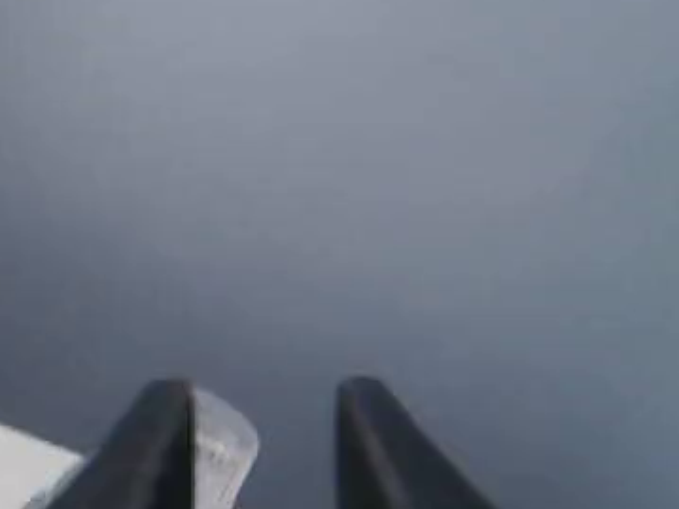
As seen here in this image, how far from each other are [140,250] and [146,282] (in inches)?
1.53

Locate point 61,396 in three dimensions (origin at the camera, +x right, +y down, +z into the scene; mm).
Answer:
(-316, 161, 1046)

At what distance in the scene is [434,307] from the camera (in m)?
1.139

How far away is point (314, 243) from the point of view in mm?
1069

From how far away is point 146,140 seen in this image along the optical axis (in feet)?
3.208

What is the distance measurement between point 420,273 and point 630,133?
0.295 metres

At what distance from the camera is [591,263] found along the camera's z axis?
117.7 centimetres

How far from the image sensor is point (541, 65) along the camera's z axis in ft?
3.501

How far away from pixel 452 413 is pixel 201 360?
33.1 centimetres

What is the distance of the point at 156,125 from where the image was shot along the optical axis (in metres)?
0.975

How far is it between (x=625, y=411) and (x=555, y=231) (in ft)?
0.922

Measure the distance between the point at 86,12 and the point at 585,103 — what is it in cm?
57.2

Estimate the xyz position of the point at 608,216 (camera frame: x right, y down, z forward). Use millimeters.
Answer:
(321, -47, 1161)

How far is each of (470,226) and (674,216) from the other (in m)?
0.262

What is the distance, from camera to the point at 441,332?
1.154 meters

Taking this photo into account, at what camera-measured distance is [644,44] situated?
109.1 centimetres

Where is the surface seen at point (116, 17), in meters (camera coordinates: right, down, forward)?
(-0.228, -0.242, 0.927)

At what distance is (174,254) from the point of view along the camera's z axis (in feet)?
3.373
